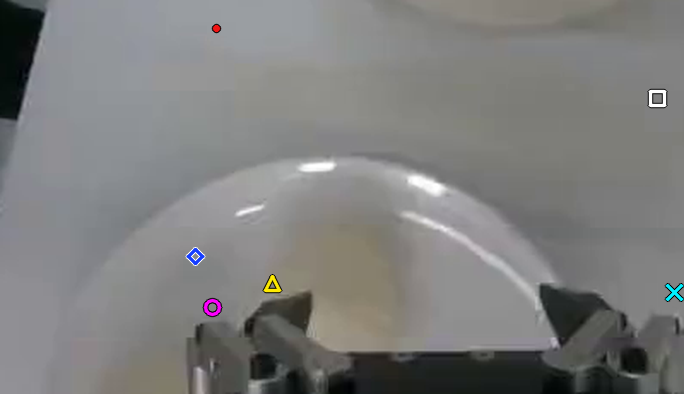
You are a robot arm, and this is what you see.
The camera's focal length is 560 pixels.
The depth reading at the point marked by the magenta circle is 32.9 centimeters.
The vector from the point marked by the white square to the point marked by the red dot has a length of 29.2 centimeters.
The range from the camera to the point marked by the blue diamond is 32.6 centimeters.
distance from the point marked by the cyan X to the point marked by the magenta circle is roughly 27.6 centimeters
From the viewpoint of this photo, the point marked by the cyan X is 32.4 centimeters away.
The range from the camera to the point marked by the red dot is 36.4 centimeters.
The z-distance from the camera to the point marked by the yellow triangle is 33.0 centimeters.
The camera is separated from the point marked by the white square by 34.3 centimeters.
